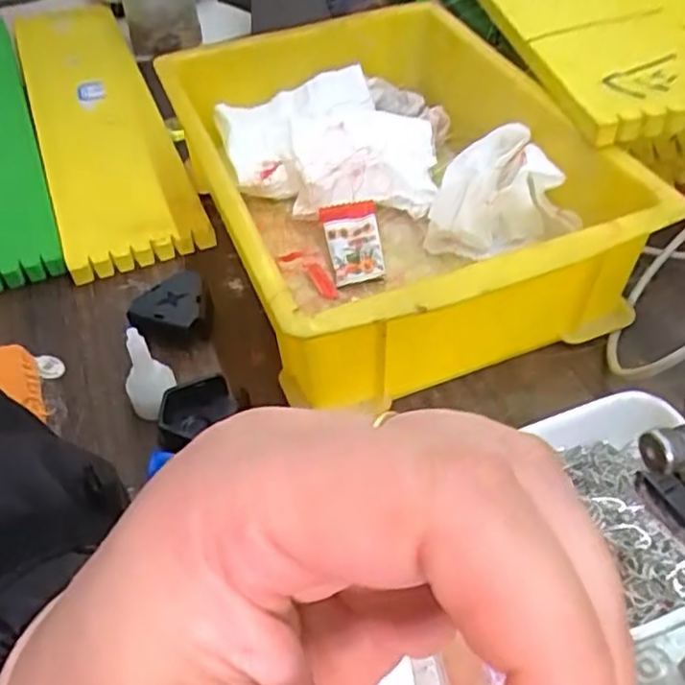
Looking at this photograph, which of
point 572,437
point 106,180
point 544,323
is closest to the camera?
point 572,437

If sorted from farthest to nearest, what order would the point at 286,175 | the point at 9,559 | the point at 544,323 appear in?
the point at 286,175 → the point at 544,323 → the point at 9,559

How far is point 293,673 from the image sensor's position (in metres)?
0.11

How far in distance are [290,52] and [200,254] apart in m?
0.14

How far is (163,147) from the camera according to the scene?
1.727 feet

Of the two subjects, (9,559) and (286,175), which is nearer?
(9,559)

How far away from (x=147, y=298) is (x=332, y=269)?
9.7 centimetres

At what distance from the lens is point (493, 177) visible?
1.186 feet

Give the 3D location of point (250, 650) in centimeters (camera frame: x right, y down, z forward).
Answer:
(-1.5, 4.9, 10.9)

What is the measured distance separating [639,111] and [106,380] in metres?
0.28

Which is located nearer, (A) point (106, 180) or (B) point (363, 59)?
(B) point (363, 59)

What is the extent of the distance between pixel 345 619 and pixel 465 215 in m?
0.25

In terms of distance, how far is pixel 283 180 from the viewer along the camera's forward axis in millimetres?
406

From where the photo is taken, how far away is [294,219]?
40.1 cm

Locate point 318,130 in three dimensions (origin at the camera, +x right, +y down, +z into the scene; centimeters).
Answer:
(-1.4, -12.3, 40.1)

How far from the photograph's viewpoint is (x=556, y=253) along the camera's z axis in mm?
270

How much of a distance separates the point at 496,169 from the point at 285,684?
0.995 ft

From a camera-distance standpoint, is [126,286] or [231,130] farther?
[231,130]

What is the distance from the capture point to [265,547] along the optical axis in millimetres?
101

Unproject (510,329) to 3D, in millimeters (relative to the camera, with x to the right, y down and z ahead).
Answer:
(73, -6, 296)

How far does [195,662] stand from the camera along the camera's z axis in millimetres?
107

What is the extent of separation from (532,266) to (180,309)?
0.559 ft

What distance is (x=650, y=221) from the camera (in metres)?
0.28
